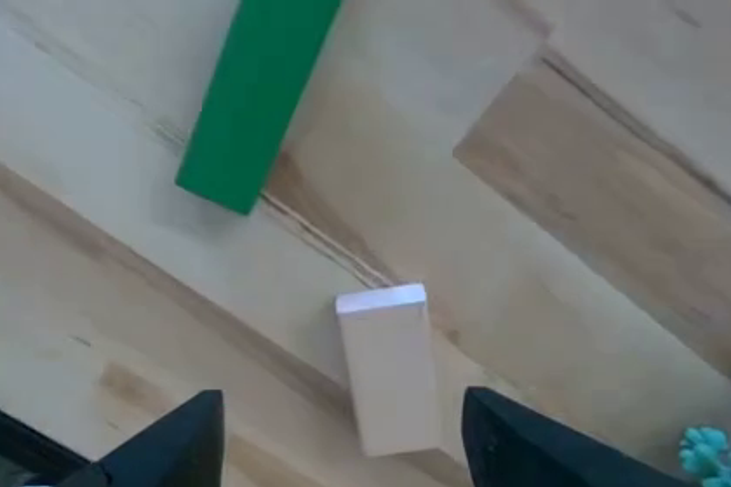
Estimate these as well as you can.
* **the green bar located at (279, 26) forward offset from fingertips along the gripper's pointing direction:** 0.071 meters
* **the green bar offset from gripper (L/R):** left by 0.015 meters
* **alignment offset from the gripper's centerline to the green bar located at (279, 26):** left by 0.015 meters, then up by 0.075 meters
